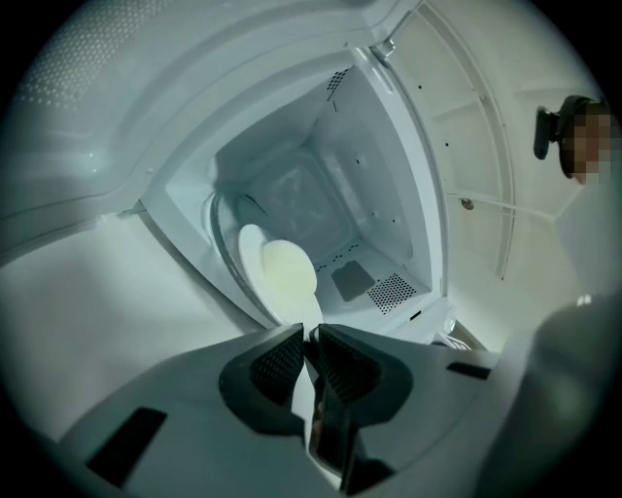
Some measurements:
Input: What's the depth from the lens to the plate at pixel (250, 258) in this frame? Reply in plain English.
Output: Approximately 13.2 cm.
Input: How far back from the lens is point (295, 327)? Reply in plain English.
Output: Roughly 10.0 cm from the viewpoint.
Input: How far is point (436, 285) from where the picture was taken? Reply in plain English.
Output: Around 17.2 cm.
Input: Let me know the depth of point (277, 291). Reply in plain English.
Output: It's 14.7 cm away.
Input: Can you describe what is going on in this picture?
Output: A gripper with dark-tipped fingers is at the opening of a white, box-like appliance that looks like a microwave, with a pale dish in front of it.
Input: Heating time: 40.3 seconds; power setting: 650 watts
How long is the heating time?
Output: The heating time is 40.3 seconds.
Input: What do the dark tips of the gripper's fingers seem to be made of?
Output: They seem to be made of rubber or a soft plastic.
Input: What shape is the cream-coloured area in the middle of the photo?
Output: It is rounded, like a disc.
